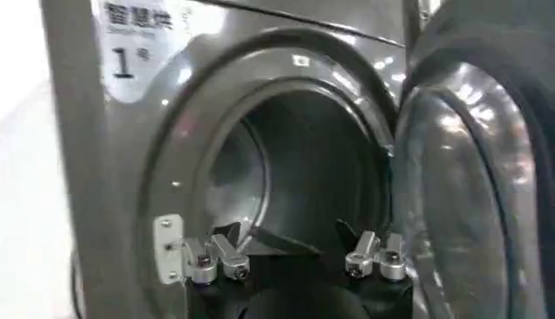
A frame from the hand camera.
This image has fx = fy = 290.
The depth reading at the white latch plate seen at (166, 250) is 356mm.
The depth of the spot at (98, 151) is 310mm.
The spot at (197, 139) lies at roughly 370mm from the camera.
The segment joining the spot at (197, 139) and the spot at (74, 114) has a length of 134mm.
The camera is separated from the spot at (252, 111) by 449mm.
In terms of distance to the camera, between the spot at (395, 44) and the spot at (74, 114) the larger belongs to the spot at (395, 44).
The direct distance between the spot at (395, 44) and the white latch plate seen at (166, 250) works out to 598mm.
